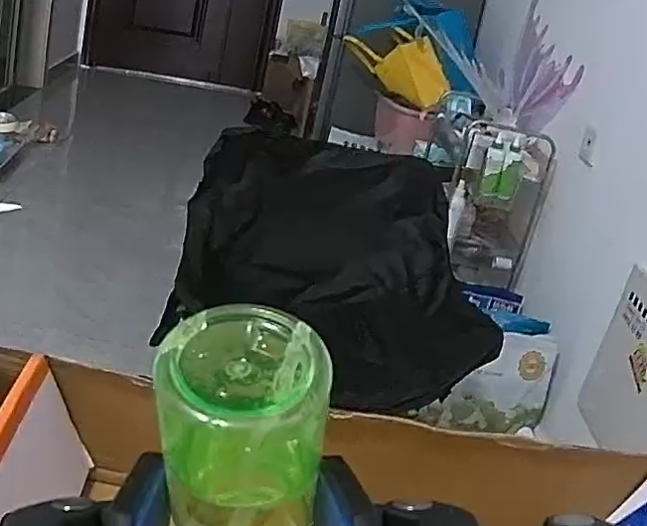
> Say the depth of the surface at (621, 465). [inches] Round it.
14 inches
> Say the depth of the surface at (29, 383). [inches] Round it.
12 inches
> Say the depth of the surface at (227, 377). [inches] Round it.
5 inches
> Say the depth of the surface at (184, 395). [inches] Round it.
5 inches
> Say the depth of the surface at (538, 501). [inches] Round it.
15 inches
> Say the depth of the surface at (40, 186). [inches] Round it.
102 inches
